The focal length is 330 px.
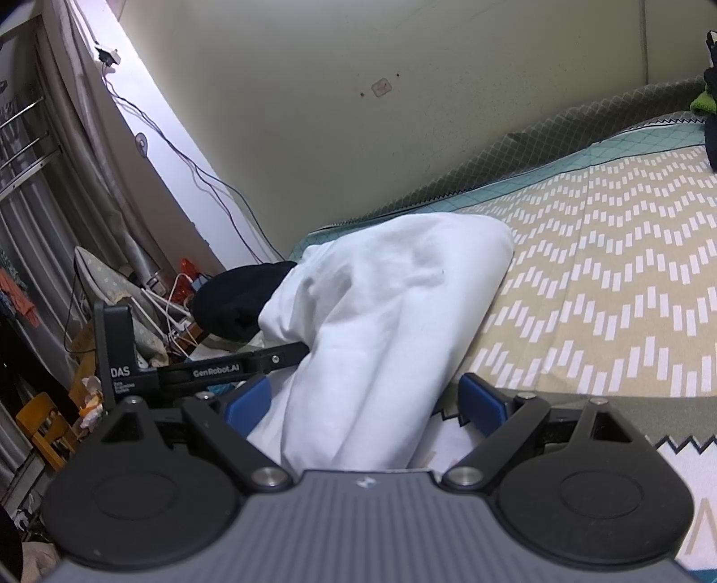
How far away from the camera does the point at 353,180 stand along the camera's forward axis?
1.984 feet

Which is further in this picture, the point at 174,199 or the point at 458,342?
the point at 174,199

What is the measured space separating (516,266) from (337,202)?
526mm

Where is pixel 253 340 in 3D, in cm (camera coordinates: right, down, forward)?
(-15.3, 5.0, 42.7)

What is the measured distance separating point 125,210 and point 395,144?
1012 mm

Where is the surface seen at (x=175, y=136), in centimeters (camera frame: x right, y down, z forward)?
(-54.4, -46.9, 73.9)

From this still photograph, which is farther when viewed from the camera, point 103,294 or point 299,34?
point 103,294

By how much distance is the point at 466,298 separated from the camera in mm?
167

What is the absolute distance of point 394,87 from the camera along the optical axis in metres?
0.43

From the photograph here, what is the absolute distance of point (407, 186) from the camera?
0.55m

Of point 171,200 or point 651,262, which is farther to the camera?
point 171,200

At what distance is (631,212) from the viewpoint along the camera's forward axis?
157mm

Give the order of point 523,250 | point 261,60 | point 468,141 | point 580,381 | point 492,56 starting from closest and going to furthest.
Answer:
point 580,381, point 523,250, point 492,56, point 468,141, point 261,60

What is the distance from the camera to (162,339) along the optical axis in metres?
0.76

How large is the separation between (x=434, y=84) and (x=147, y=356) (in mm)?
845

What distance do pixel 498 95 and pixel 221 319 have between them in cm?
51.0

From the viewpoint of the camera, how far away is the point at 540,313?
14.9 centimetres

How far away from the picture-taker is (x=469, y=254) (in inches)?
7.39

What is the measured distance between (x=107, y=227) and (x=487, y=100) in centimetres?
136.0

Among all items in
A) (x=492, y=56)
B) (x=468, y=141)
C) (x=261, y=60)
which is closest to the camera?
(x=492, y=56)

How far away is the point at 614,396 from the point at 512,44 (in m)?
0.43

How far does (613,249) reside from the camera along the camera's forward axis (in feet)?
0.48

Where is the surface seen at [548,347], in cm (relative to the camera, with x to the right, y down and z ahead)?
(7.8, 1.9, 12.8)
